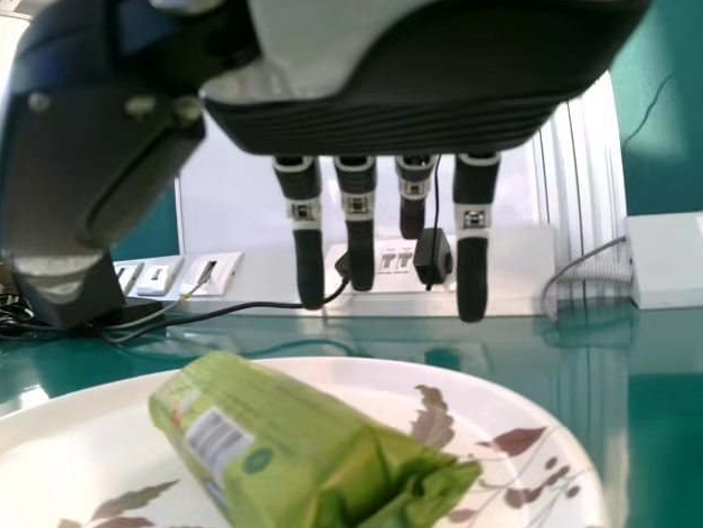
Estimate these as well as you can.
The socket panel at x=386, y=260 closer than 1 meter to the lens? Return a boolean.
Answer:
True
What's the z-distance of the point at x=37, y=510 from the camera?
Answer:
Roughly 13.7 centimeters.
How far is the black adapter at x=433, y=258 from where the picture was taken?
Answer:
Roughly 44.1 centimeters.
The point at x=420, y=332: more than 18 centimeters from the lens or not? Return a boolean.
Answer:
True
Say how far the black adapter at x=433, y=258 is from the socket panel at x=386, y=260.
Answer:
Roughly 9.7 centimeters.
